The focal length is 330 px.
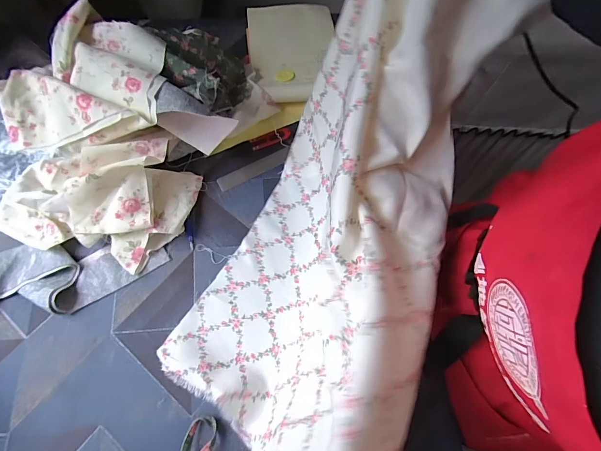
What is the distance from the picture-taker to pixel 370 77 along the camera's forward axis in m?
0.35

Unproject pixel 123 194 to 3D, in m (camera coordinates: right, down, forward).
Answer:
(-0.274, -0.048, 0.517)

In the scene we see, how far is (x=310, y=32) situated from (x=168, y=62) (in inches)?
13.38

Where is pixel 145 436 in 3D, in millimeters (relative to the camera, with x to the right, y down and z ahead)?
(-216, 294, 464)

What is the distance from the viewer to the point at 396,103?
0.37 meters

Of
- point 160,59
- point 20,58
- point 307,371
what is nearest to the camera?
point 307,371

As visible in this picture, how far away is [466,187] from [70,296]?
1102mm

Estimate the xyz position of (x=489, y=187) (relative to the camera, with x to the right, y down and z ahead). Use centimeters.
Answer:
(62.2, -12.5, 108.0)

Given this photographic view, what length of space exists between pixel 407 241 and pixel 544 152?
0.89 m

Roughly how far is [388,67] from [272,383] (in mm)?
443

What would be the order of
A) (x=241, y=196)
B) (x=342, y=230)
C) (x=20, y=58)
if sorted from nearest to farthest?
(x=342, y=230) → (x=241, y=196) → (x=20, y=58)

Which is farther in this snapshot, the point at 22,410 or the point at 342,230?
the point at 22,410

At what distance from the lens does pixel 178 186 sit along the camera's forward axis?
566 millimetres

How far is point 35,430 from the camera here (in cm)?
45.9

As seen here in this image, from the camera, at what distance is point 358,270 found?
368mm

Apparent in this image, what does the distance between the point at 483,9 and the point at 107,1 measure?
104.7 centimetres

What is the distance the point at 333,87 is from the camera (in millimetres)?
490

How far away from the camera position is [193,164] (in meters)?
0.60

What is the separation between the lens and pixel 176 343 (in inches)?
19.52

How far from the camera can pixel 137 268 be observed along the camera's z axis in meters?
0.53

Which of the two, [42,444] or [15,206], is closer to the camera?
[42,444]

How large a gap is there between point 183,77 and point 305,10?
1.269 feet

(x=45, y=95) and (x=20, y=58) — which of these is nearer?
(x=45, y=95)
